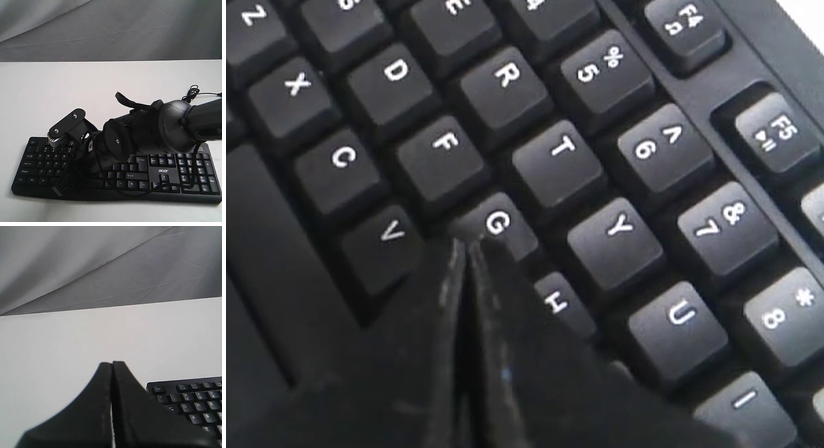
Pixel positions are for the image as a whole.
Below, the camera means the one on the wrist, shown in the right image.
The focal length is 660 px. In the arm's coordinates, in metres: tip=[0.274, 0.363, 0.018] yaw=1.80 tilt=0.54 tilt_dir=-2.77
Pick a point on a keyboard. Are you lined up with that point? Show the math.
Keyboard: at (433, 40)
Going straight down, the gripper lands at: (467, 316)
Gap right in the image ~ -0.008 m
Gap up in the image ~ 0.055 m
Image right, in the arm's axes = (cos(yaw), sin(yaw)) = (cos(1.80), sin(1.80)) = (-0.227, 0.974)
Image up, in the arm's axes = (-sin(yaw), cos(yaw)) = (-0.974, -0.227)
Move = gap right * image right + gap up * image up = -0.008 * (-0.227, 0.974) + 0.055 * (-0.974, -0.227) = (-0.052, -0.020) m
New position = tip + move = (0.274, 0.363) + (-0.052, -0.020) = (0.222, 0.343) m
Length of the move = sqrt((-0.052)**2 + (-0.020)**2) = 0.056 m
Lined up (within 0.02 m)? 0.056 >= 0.02, so no
